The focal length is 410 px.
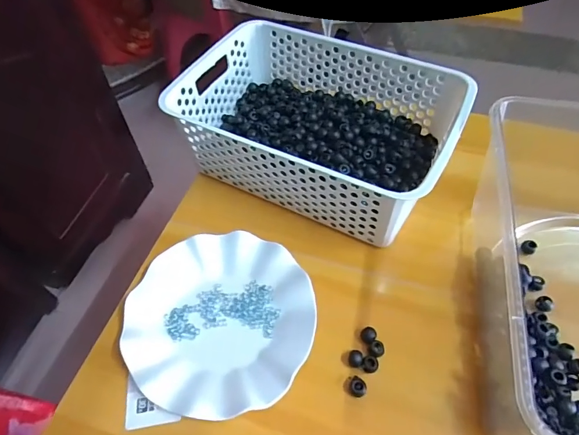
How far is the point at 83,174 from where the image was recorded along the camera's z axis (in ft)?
2.935

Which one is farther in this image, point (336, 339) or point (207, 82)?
point (207, 82)

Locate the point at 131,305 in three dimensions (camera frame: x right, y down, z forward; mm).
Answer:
(-158, 88, 409)

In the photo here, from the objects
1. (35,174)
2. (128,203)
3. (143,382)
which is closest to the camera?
(143,382)

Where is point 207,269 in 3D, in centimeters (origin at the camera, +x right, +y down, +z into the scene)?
(-8.9, 5.6, 44.2)

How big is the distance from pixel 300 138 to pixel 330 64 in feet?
0.390

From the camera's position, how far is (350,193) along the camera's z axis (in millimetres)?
395

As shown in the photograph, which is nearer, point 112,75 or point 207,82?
point 207,82

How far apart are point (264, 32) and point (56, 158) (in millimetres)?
528

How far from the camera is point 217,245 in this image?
0.450 meters

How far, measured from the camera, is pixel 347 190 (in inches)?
15.67

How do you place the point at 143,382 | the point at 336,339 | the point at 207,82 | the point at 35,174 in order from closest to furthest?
the point at 143,382 < the point at 336,339 < the point at 207,82 < the point at 35,174

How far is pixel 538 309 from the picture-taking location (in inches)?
15.98

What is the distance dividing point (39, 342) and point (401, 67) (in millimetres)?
950

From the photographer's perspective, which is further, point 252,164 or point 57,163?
point 57,163

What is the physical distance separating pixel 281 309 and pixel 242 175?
0.542 ft

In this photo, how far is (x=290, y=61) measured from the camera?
55.9 centimetres

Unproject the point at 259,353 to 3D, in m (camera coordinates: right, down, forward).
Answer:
(-0.029, 0.131, 0.394)

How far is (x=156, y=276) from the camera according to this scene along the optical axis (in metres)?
0.428

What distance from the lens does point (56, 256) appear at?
890mm

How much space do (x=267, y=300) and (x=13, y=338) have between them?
2.402 feet

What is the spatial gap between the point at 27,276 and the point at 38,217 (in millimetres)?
127

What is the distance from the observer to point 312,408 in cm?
37.9
